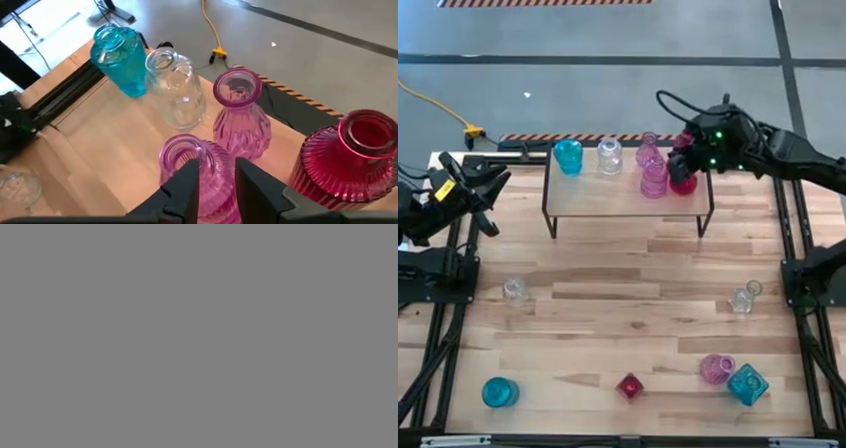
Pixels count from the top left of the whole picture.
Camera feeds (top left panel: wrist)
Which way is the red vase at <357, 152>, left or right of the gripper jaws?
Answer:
Going by the photo, right.
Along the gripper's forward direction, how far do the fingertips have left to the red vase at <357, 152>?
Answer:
About 0.014m.
